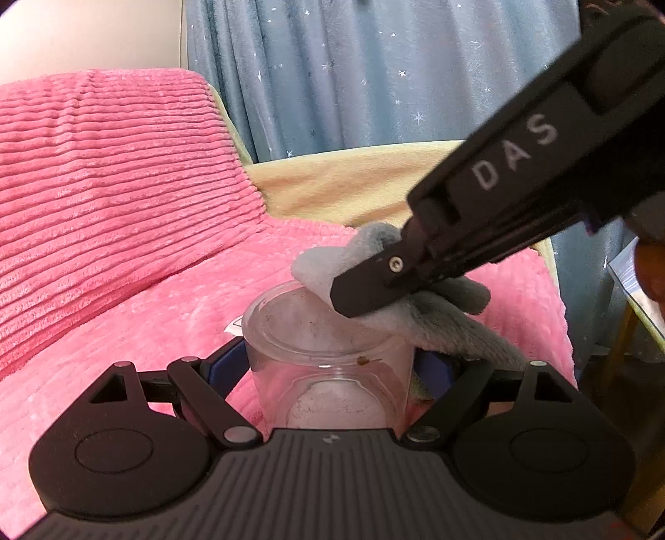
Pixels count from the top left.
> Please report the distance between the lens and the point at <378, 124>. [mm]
about 605 mm
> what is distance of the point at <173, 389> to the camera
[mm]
about 81 mm
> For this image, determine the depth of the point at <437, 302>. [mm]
about 113 mm
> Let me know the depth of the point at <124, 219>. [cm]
about 36.0 cm
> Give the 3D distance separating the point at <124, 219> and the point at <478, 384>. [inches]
about 17.8 in
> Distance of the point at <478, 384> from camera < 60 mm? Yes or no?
no
